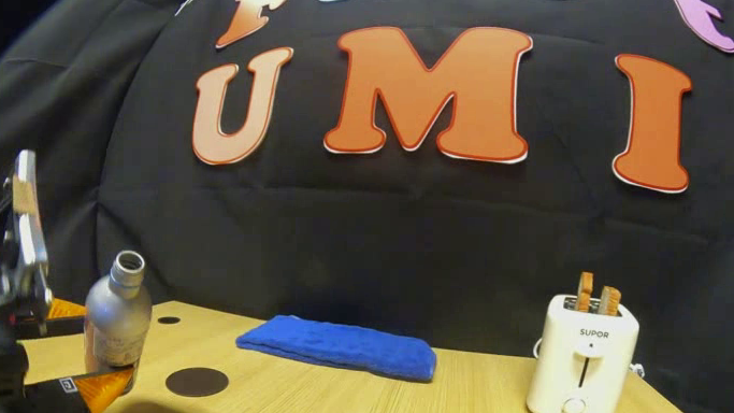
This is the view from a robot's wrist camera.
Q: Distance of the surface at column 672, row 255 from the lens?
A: 0.406 meters.
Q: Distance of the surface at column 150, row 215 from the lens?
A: 0.860 meters.
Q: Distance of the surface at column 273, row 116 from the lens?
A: 0.723 meters.
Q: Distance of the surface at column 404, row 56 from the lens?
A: 0.612 meters.
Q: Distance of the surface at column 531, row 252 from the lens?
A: 0.530 meters.
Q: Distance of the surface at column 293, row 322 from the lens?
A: 0.658 meters.
